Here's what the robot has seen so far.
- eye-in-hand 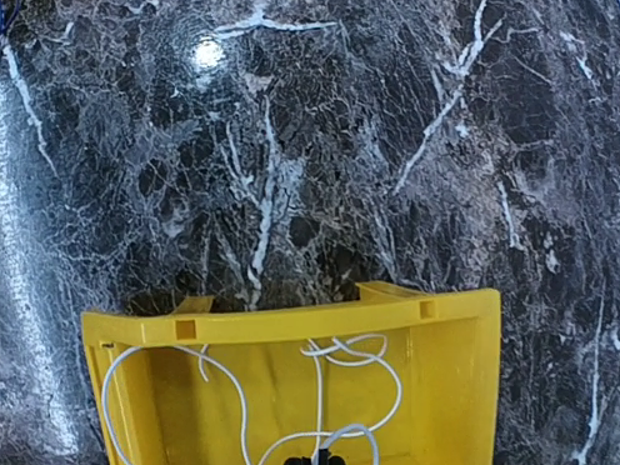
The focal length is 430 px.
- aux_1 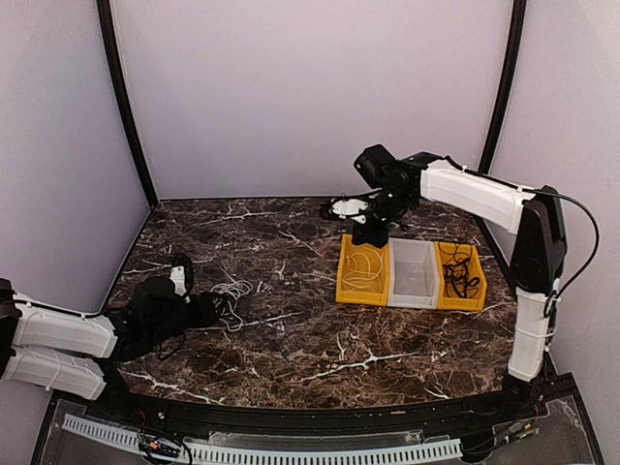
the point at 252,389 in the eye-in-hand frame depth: 0.217m
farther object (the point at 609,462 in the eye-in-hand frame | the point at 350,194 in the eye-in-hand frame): The point at 609,462 in the eye-in-hand frame
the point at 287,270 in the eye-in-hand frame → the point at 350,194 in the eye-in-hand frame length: 0.054m
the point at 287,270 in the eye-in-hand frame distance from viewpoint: 0.224m
